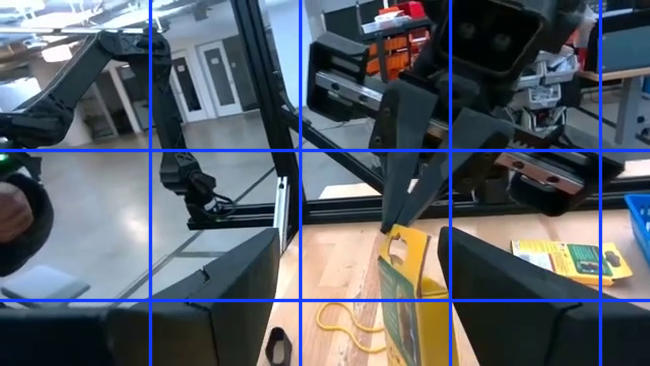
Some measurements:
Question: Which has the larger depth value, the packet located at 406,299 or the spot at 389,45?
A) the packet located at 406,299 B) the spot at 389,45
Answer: B

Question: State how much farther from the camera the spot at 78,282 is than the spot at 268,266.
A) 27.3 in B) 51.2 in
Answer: A

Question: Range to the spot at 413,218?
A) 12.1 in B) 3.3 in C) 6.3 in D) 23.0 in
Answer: C

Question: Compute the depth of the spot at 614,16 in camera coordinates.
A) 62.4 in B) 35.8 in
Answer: A

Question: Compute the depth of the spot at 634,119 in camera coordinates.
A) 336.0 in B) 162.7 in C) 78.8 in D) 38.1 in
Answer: C

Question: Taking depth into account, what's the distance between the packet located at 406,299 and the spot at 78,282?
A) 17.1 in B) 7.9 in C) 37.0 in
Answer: C

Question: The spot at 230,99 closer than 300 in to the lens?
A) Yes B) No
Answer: A

